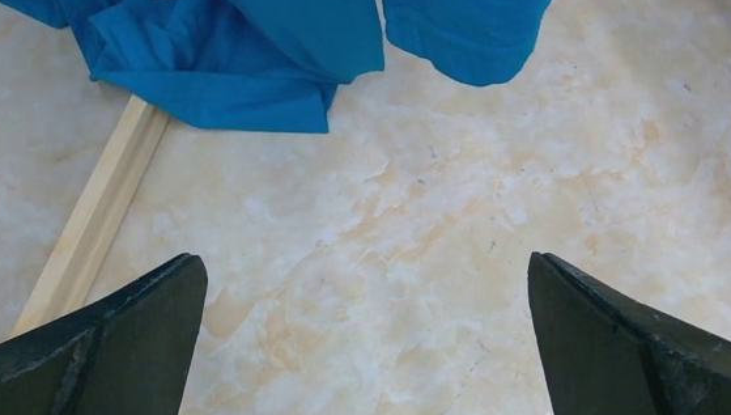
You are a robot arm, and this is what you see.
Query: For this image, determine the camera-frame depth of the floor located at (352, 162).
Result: Relative to the camera, the floor located at (352, 162) sits at a depth of 0.416 m.
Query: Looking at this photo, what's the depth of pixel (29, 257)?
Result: Pixel (29, 257) is at a depth of 0.379 m.
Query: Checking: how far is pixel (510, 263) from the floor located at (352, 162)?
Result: Measured in 3D, the distance from pixel (510, 263) to the floor located at (352, 162) is 0.134 m.
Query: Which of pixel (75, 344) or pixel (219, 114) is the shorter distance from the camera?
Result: Between pixel (75, 344) and pixel (219, 114), the lens is nearest to pixel (75, 344).
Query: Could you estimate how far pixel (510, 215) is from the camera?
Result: The depth of pixel (510, 215) is 0.407 m.
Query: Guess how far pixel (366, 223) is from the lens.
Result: From the viewpoint of this photo, pixel (366, 223) is 0.399 m away.
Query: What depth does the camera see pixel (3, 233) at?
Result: The distance from the camera to pixel (3, 233) comes out to 0.384 m.
